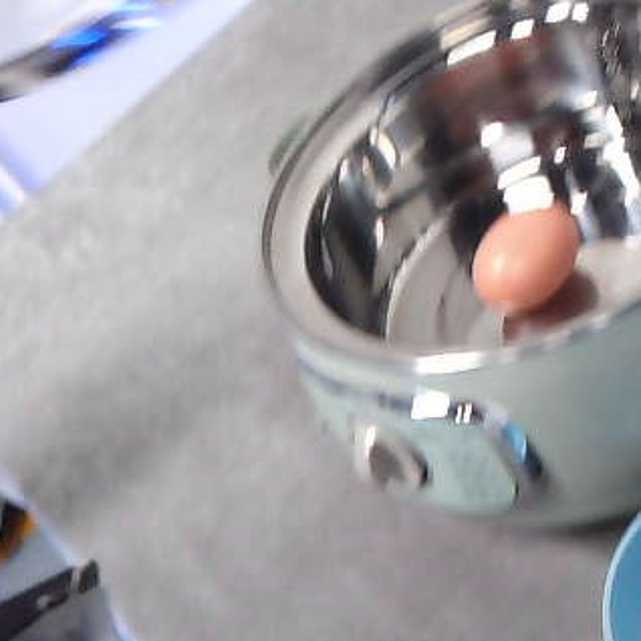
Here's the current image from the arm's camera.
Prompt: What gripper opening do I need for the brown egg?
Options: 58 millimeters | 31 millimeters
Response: 58 millimeters

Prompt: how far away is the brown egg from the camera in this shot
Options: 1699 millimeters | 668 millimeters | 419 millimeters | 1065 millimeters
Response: 419 millimeters

